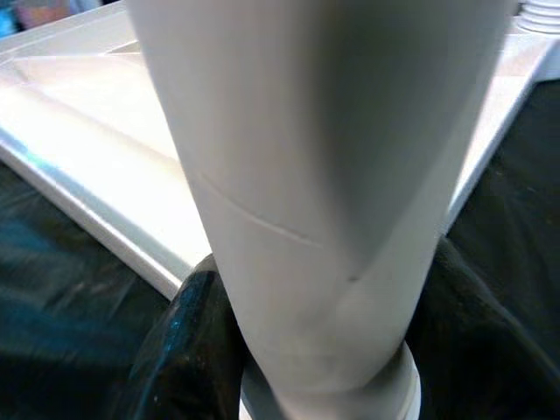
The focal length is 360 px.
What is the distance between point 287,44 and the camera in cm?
4.1

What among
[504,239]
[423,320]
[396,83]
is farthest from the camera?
[504,239]

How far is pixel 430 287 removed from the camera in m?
0.063

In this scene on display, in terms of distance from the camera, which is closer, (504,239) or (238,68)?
(238,68)

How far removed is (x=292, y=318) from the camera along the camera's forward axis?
0.055m

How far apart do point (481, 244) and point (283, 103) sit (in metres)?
0.166

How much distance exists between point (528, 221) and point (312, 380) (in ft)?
0.592

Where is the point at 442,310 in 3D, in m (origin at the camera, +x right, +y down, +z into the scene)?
(0.027, 0.018, 0.060)

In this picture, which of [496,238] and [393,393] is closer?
[393,393]

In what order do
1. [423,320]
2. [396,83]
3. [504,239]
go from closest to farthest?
[396,83] < [423,320] < [504,239]

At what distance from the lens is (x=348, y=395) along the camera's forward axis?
0.216 ft

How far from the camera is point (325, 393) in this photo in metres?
0.065

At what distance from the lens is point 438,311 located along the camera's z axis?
0.198 ft

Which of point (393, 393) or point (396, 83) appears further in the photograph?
point (393, 393)

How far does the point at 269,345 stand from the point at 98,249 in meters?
0.150

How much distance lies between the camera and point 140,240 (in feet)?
0.562

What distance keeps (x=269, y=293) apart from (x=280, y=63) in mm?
33

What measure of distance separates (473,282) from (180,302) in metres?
0.052

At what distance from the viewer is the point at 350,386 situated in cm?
6.4

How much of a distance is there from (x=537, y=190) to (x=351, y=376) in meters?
0.206

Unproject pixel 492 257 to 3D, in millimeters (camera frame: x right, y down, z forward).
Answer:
(101, 25, 168)

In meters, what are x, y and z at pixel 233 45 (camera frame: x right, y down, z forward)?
(-0.006, -0.019, 0.042)

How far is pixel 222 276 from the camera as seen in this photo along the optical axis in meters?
0.061
